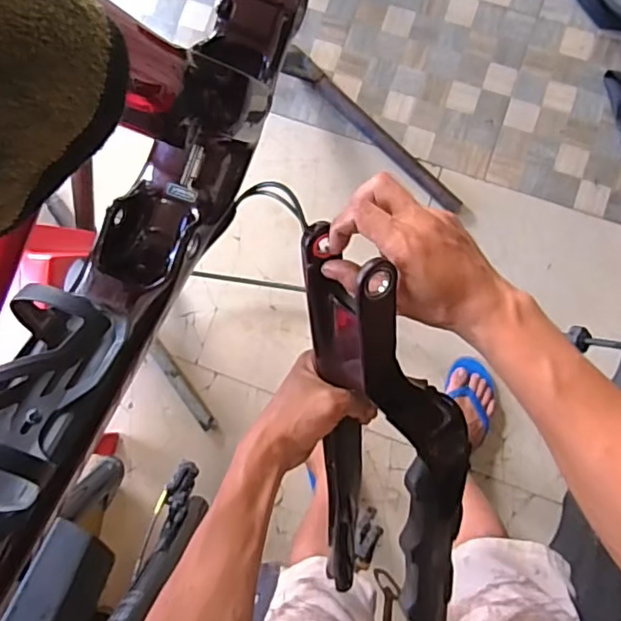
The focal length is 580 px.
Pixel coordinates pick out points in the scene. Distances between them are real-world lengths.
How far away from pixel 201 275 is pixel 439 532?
2.962 ft

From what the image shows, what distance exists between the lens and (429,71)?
125.7 cm

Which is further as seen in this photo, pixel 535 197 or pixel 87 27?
pixel 535 197

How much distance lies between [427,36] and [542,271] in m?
0.589

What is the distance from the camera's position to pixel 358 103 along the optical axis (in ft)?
4.162

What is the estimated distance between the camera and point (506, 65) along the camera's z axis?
123.4 centimetres

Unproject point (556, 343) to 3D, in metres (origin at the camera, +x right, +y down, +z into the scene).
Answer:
(0.175, 0.020, 0.418)

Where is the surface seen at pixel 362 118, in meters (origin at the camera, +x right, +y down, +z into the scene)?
(0.119, -0.439, 1.259)

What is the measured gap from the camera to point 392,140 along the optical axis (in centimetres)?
125.1

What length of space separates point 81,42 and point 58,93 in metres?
0.013

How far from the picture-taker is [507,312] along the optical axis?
1.399 feet

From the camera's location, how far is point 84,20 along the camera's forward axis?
11.9cm

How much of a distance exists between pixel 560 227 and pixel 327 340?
3.072 feet

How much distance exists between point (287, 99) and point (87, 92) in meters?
1.235

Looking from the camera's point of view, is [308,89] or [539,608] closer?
[539,608]

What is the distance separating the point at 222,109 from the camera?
401 millimetres

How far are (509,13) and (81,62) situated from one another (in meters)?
1.370

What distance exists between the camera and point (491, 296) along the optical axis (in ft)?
1.403

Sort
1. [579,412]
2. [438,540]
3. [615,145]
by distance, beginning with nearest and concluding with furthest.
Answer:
1. [579,412]
2. [438,540]
3. [615,145]

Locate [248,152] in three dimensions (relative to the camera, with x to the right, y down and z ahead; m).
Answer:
(-0.057, -0.149, 0.524)

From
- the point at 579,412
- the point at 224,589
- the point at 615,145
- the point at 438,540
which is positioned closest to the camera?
the point at 579,412

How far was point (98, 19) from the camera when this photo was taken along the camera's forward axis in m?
0.122

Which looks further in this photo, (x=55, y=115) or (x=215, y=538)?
(x=215, y=538)
